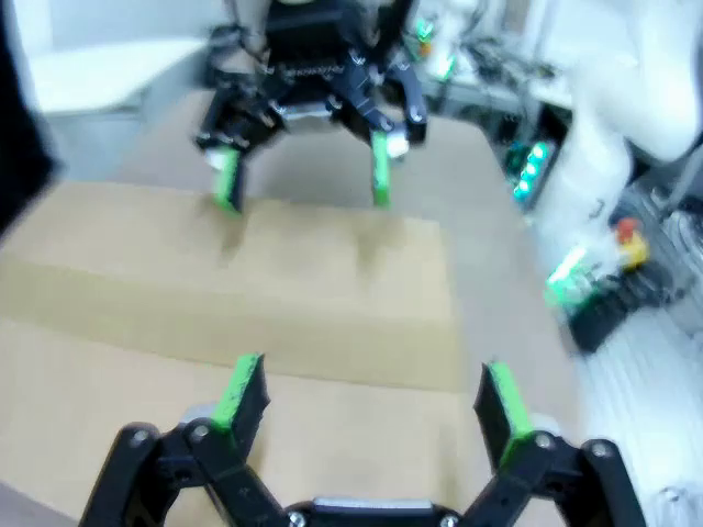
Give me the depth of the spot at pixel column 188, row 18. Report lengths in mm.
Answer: It's about 2208 millimetres away.
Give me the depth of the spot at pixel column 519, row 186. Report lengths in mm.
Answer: It's about 2123 millimetres away.
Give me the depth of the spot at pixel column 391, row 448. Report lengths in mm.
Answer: It's about 178 millimetres away.
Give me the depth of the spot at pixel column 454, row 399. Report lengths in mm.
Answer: It's about 201 millimetres away.
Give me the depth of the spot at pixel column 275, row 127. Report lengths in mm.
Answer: It's about 252 millimetres away.
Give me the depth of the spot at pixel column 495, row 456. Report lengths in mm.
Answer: It's about 106 millimetres away.
